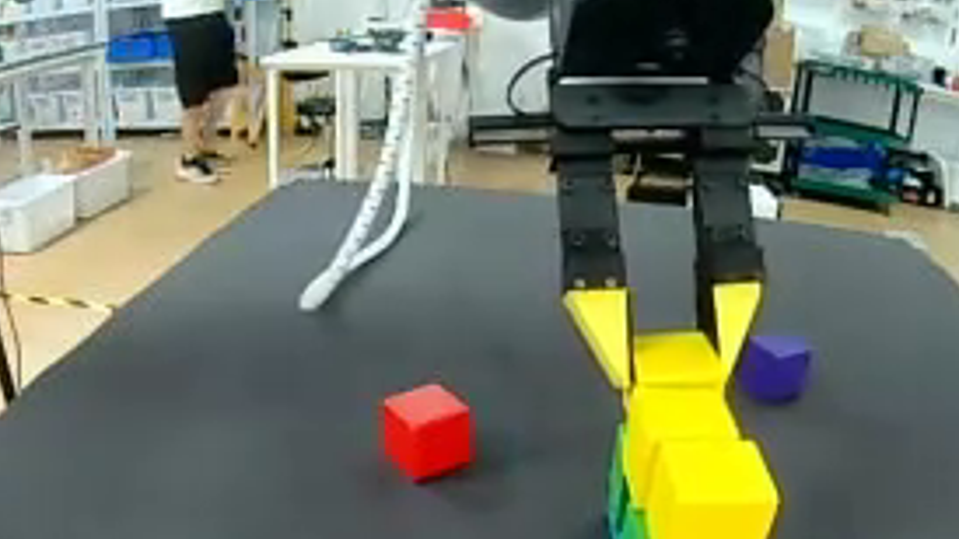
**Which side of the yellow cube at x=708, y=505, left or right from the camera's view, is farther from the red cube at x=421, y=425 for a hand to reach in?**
right

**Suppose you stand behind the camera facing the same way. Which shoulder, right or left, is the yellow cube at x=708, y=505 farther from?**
left

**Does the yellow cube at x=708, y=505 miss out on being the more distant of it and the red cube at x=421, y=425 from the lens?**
yes

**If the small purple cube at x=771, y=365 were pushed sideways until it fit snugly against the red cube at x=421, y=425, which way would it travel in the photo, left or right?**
left

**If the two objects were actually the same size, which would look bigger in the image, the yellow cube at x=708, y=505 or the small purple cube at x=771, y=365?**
the yellow cube

